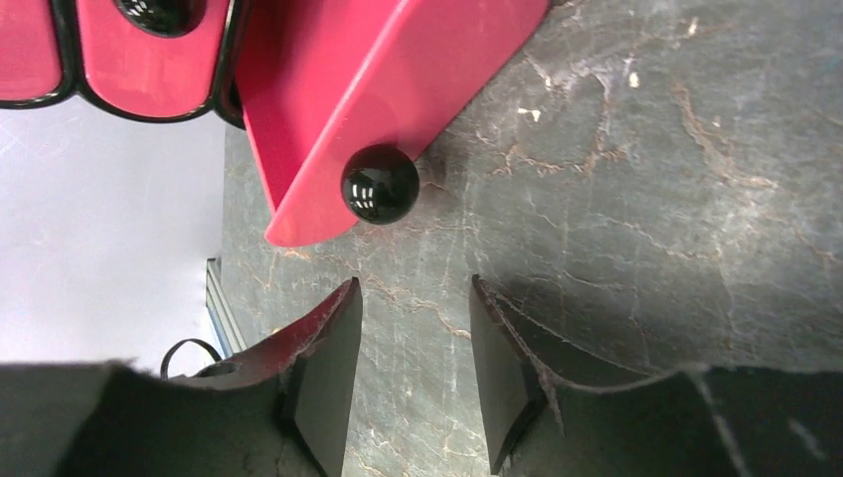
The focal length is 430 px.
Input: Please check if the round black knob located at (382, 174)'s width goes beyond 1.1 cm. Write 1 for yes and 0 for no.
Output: 1
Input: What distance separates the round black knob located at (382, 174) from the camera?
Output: 0.152 m
